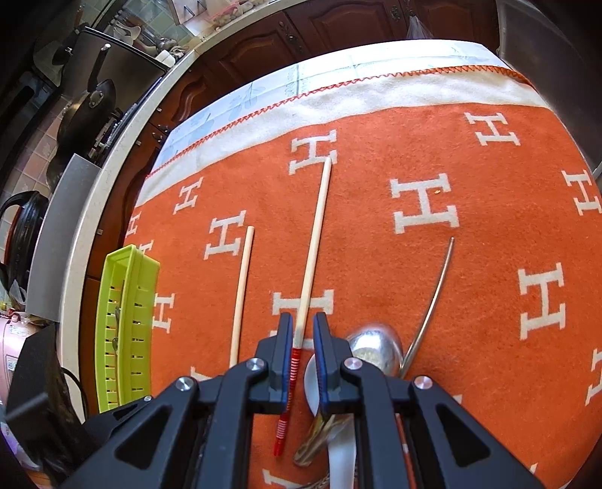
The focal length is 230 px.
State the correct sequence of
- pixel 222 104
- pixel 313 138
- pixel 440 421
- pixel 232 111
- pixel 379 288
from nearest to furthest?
pixel 440 421, pixel 379 288, pixel 313 138, pixel 232 111, pixel 222 104

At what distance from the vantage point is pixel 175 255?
0.24 meters

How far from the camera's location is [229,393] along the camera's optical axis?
63mm

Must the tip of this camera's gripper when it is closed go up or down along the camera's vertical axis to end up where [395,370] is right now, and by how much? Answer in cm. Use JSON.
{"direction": "down", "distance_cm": 2.5}

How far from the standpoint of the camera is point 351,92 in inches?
7.97

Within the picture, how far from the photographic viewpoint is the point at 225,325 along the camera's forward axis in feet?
0.59

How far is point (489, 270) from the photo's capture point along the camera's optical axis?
10.9cm

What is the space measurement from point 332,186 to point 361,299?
9.1cm

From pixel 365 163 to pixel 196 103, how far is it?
0.72m

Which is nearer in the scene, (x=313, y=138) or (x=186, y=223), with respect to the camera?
(x=313, y=138)

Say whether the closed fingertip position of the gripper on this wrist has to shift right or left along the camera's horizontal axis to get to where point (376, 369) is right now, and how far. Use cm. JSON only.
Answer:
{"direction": "right", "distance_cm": 2.7}

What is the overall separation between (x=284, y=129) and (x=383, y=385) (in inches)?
9.68

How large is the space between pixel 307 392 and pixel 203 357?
10.8 cm

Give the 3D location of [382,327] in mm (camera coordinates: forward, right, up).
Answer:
(128, 48, -41)

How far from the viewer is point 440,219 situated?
0.432 feet

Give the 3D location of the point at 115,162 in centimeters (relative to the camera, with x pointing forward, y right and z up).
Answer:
(34.2, -40.1, 20.9)

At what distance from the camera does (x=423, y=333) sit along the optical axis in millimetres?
118

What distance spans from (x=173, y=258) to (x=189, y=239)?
0.03 metres

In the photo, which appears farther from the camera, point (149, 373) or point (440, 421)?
point (149, 373)

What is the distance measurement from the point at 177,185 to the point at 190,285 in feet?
0.56

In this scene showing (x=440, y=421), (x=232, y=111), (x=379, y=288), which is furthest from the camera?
(x=232, y=111)

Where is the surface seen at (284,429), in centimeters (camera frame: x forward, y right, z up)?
(12.9, -1.2, -11.9)

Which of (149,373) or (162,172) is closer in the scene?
(149,373)

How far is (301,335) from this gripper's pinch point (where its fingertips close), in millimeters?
25

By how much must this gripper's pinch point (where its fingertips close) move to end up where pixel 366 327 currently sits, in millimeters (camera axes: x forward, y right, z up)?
(3, 38, -5)

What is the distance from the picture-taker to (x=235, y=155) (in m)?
0.25

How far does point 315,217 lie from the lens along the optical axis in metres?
0.17
